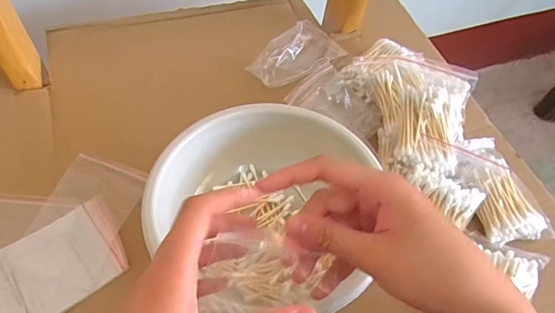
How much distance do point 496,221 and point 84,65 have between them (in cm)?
45.9

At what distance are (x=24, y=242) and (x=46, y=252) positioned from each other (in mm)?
23

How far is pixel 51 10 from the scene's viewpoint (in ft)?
2.11

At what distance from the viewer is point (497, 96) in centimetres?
113.0

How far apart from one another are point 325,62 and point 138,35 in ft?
0.76

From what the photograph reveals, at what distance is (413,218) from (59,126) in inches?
15.12

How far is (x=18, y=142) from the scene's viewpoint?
441 mm

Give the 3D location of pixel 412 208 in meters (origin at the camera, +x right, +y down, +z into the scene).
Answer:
(0.070, 0.027, 0.225)

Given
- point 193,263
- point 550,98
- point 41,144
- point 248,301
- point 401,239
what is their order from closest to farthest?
1. point 193,263
2. point 401,239
3. point 248,301
4. point 41,144
5. point 550,98

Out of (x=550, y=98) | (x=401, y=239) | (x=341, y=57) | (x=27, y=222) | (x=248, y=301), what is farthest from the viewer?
(x=550, y=98)

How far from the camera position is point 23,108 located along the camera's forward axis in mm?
462

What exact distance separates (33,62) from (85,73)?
0.170ft

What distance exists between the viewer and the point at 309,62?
523 millimetres

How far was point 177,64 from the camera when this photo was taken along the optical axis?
20.66 inches

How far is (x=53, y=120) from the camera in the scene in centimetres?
45.9

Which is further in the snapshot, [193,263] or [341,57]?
[341,57]

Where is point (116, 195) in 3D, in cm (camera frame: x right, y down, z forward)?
(-15.2, 3.6, 40.9)

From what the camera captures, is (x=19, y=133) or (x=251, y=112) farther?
(x=19, y=133)

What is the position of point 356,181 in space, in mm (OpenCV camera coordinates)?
(43, 14, 237)

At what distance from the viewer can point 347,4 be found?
52.2 centimetres

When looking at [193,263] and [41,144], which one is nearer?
[193,263]

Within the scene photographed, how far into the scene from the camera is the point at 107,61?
1.665ft
